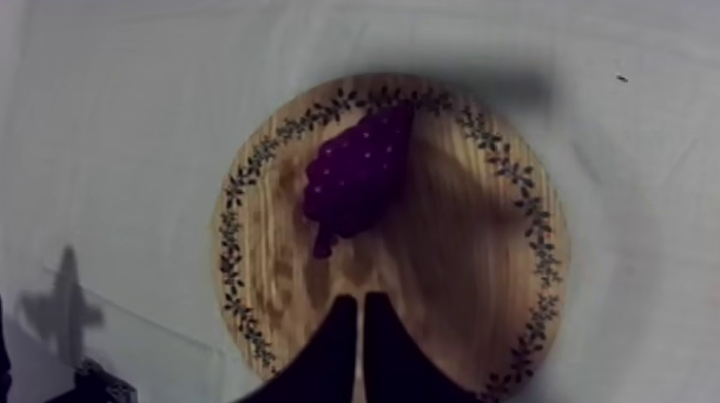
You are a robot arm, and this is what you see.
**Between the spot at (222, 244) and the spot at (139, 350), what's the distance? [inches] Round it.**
approximately 7 inches

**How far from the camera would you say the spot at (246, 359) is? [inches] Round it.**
approximately 16 inches

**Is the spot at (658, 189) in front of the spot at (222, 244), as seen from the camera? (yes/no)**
yes

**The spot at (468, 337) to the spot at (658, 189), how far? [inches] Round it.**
approximately 8 inches

